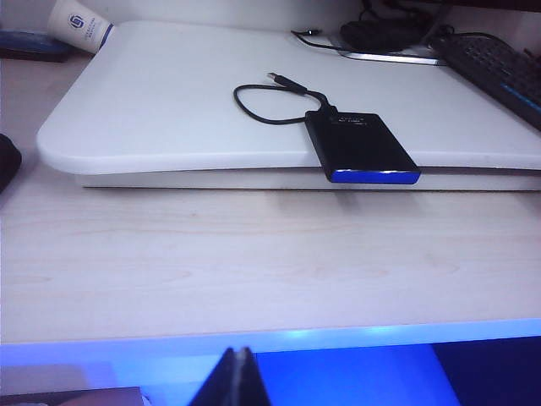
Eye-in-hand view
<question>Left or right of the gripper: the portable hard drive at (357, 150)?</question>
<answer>That's right.</answer>
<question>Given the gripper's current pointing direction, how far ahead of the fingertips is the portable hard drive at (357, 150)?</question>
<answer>Looks like 265 mm.</answer>
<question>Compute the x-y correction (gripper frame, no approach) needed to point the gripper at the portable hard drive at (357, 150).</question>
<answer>Shift 80 mm right and 47 mm down.</answer>
